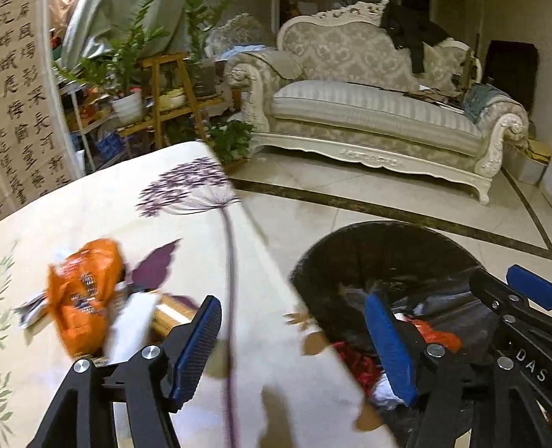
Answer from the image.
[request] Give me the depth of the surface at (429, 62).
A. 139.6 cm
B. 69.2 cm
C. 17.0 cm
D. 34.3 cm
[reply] A.
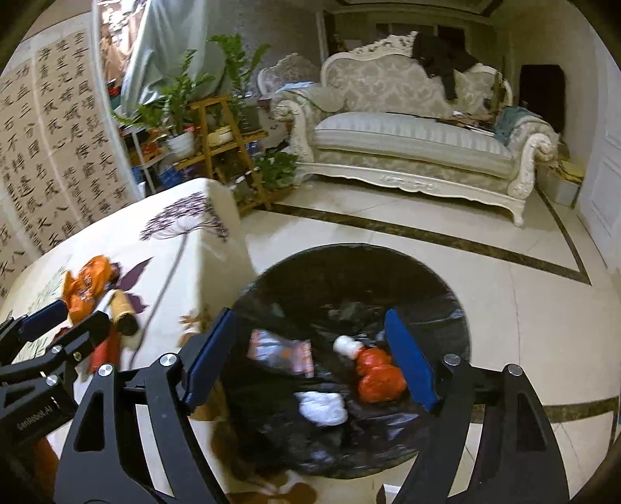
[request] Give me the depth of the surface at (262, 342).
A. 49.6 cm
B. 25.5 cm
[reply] B.
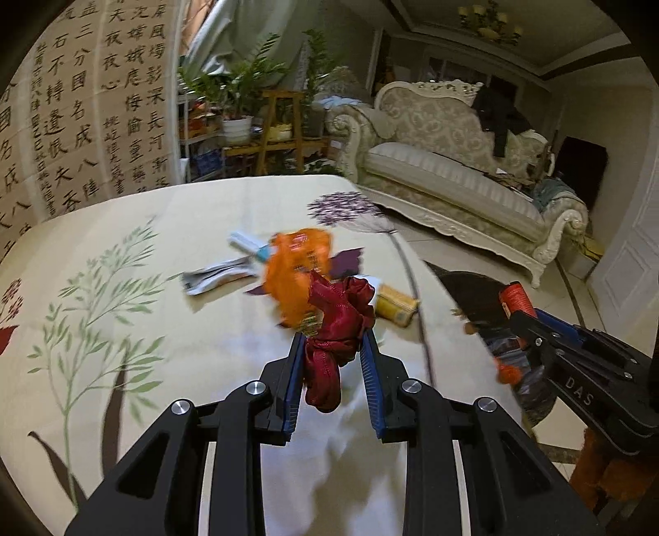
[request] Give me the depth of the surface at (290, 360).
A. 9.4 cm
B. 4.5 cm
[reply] A.
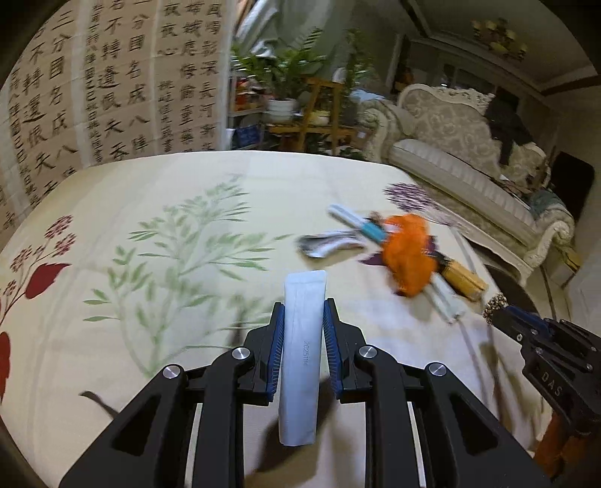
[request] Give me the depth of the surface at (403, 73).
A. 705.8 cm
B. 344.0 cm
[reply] B.
